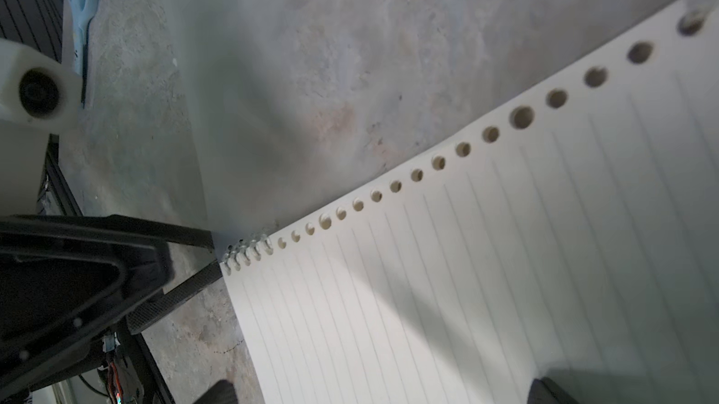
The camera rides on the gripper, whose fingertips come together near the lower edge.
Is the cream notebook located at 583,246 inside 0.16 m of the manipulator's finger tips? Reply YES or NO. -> YES.
